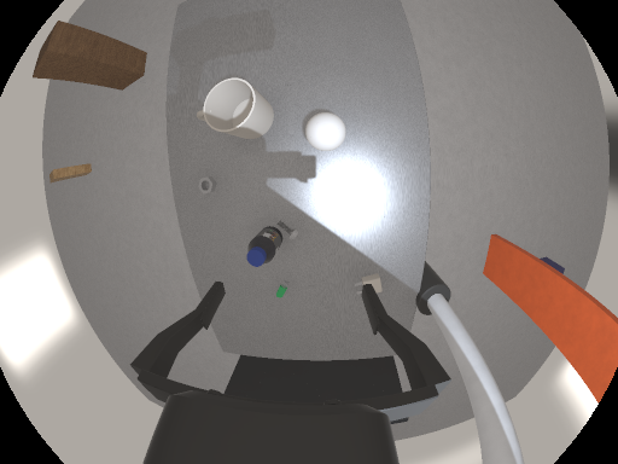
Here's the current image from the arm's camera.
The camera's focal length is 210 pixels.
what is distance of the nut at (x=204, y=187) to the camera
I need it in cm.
39.1 cm

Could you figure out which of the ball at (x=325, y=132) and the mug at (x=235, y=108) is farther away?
the mug

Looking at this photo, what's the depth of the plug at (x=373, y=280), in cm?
40.2 cm

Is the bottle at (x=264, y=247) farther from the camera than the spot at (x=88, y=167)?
no

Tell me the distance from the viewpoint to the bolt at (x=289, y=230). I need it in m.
0.395 m

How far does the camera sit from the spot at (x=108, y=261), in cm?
150.9 cm

